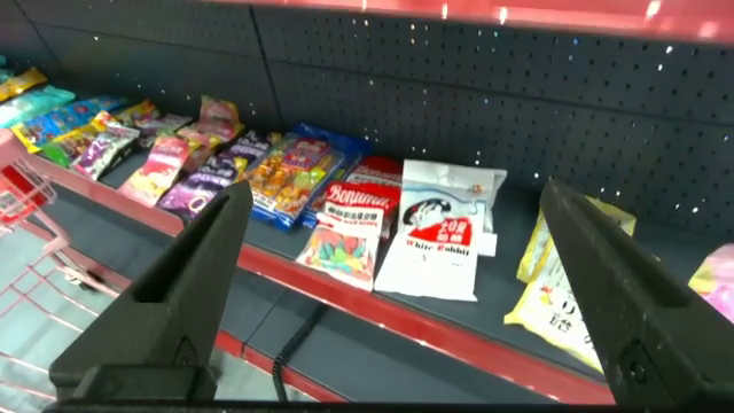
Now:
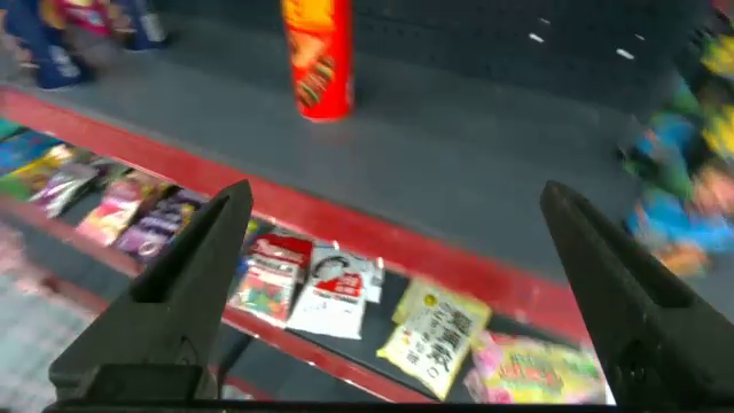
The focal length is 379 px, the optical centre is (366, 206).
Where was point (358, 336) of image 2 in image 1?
[474, 298]
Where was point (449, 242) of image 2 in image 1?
out of view
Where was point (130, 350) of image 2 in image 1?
on the gripper
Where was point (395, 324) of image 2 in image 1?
[521, 282]
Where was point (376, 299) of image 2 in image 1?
[492, 250]
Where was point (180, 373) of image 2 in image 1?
on the gripper
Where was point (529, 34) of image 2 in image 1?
out of view
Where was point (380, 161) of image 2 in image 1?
out of view
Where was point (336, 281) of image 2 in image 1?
[437, 228]
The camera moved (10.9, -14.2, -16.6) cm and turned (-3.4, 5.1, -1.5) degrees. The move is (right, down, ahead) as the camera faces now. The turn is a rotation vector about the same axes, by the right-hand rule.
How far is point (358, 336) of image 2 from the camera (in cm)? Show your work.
Same point in image 1: (474, 298)
Lens distortion: small
Corrected for the turn = (474, 298) rotated by (3.4, -5.1, 1.5) degrees = (435, 275)
Parallax in x = 435 - 358 = 77 px
Pixels from centre = 435 - 366 = 69 px
Depth = (focal length * move right - pixels from centre * move ahead) / parallax = (379 * 10.9 - 69 * (-16.6)) / 77 = (4131.1 - (-1145.4)) / 77 = 5276.5 / 77 = 68.5 cm
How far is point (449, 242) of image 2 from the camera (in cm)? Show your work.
Same point in image 1: out of view, so can't triangulate
Depth by eye ~ 31.6 cm
